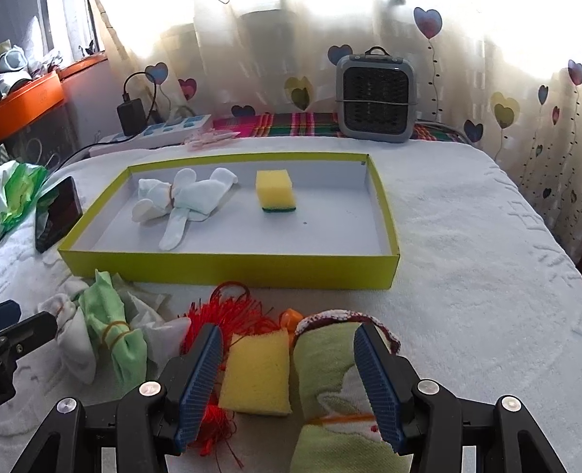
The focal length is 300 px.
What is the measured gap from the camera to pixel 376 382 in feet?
0.274

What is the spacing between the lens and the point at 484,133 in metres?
0.467

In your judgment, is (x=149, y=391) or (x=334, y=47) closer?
(x=149, y=391)

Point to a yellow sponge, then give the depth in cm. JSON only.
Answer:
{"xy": [276, 189], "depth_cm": 25.0}

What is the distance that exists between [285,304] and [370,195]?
141mm

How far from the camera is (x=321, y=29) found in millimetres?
426

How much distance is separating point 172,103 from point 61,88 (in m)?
0.296

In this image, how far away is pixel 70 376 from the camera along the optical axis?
15.1 cm

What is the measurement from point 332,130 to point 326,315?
40.5cm

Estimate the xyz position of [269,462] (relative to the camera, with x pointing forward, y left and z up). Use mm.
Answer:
(118, 10, -113)

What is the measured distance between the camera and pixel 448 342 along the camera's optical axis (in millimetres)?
163

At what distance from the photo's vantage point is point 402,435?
0.198ft

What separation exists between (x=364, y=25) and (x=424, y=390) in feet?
1.765

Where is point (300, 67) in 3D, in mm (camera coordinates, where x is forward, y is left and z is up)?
(489, -19, 314)

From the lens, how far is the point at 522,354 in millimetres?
145

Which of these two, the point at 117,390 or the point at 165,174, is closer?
the point at 117,390

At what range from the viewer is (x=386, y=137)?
406mm

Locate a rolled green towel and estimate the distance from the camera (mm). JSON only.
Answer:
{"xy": [336, 414], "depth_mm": 105}

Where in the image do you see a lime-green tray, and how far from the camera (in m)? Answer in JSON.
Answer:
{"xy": [230, 269], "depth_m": 0.194}

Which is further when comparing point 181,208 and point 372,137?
point 372,137
